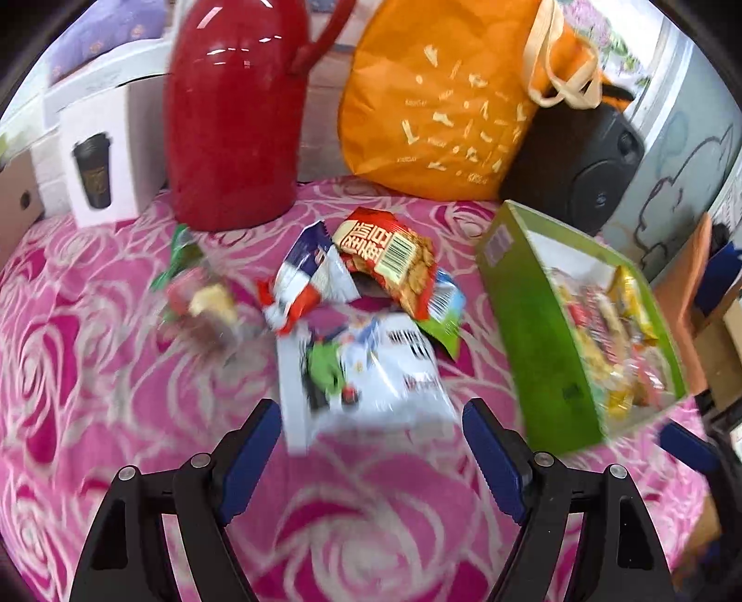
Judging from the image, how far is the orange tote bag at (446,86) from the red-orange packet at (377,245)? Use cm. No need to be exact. 19
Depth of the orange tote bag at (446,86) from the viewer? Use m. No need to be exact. 0.19
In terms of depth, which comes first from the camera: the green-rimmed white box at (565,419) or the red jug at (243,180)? green-rimmed white box
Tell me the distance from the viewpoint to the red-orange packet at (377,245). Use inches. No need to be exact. 7
